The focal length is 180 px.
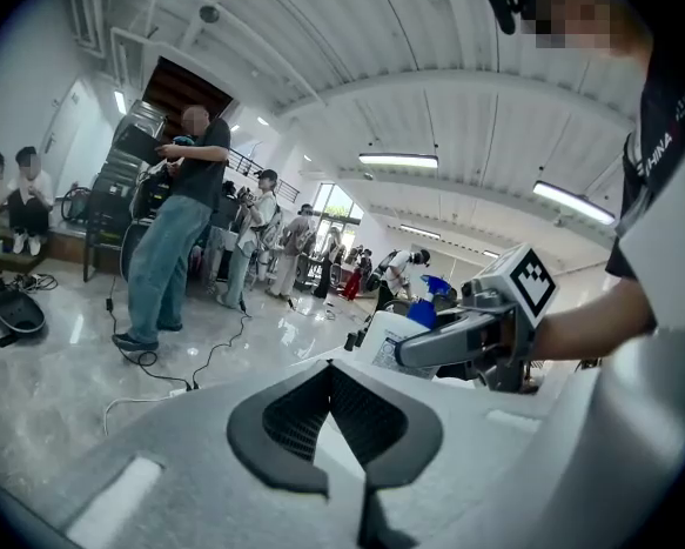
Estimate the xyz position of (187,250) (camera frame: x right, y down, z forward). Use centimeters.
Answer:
(-106.0, -16.1, 96.8)

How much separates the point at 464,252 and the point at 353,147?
3822mm

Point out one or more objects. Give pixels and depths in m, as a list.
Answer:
- bottle [384,342]: 0.164 m

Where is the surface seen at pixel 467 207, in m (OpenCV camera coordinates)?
(2.569, -1.366, 3.131)

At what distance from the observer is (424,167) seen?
2581 mm

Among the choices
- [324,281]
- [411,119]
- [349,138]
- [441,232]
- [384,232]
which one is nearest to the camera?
[411,119]

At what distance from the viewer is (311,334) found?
2.052m

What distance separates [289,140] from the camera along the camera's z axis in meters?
2.514

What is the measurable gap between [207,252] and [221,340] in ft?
4.486

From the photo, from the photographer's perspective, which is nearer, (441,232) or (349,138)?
(349,138)

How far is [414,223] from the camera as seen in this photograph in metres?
4.653

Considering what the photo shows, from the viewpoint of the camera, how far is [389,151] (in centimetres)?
252.0

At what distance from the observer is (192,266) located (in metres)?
1.974

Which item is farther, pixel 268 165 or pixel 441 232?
pixel 441 232

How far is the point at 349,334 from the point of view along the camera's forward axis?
828 mm

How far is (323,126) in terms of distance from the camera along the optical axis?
2394 mm

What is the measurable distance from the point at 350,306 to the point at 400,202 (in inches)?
115.46

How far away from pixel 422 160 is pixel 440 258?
10.966 feet
